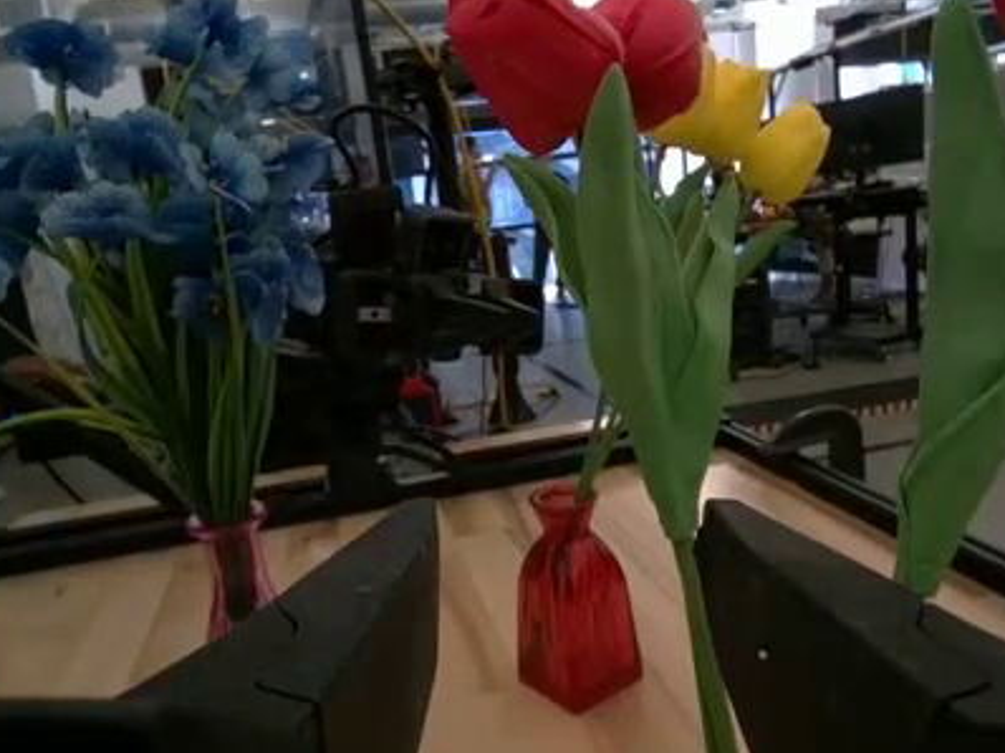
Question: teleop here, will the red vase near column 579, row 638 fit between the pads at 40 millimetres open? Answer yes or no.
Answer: no

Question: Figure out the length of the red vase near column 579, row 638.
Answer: approx. 114 millimetres

